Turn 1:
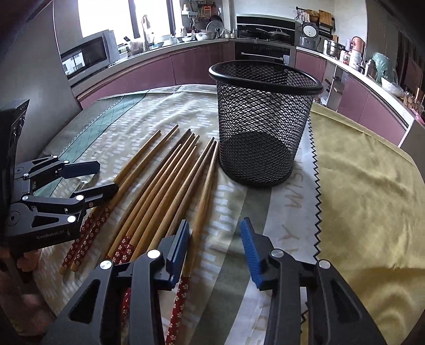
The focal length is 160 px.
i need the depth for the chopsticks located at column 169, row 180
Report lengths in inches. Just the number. 6.2
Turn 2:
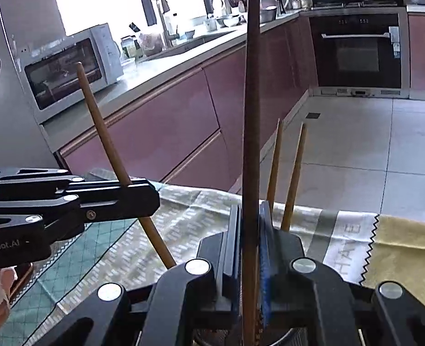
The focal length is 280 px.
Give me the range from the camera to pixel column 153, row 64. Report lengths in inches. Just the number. 47.6
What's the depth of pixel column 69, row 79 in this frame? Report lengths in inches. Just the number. 35.1
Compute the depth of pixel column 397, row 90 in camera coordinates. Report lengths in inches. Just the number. 74.1
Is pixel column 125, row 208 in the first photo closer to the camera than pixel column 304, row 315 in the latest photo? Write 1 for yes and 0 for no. 0
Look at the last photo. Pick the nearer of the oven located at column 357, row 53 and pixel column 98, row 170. pixel column 98, row 170
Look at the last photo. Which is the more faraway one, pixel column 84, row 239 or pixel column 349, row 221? pixel column 84, row 239
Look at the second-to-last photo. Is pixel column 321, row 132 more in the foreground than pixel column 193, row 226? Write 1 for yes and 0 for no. 0
